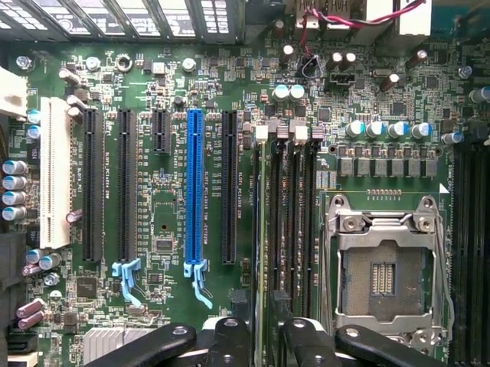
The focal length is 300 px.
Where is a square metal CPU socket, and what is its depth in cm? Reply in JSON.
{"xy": [382, 267], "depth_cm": 18.5}
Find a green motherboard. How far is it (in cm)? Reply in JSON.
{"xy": [164, 222], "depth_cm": 18.5}
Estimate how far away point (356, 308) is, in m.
0.184
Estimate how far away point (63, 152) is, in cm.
17.6
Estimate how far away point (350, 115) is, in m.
0.186
